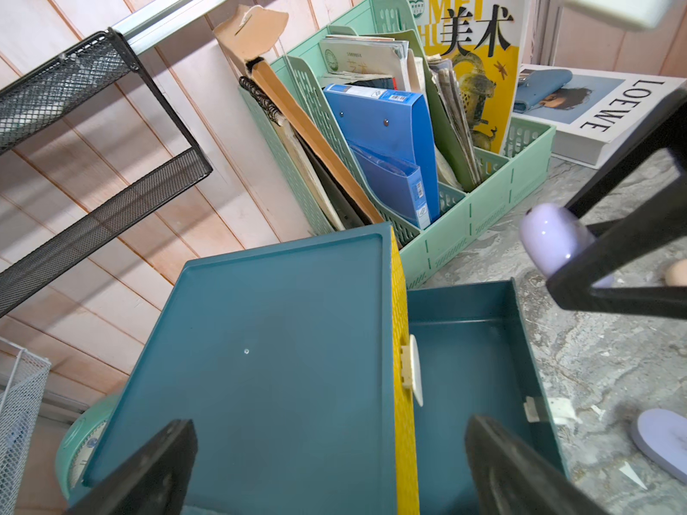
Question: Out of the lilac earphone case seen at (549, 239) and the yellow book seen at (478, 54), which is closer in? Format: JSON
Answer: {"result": "lilac earphone case"}

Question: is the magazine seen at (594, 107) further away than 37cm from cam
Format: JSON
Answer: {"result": true}

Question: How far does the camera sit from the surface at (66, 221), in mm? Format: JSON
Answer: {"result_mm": 384}

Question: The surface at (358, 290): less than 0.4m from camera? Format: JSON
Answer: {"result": true}

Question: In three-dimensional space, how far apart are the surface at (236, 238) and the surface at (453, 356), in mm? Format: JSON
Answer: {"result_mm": 409}

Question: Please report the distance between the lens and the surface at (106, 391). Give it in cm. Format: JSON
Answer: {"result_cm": 53.0}

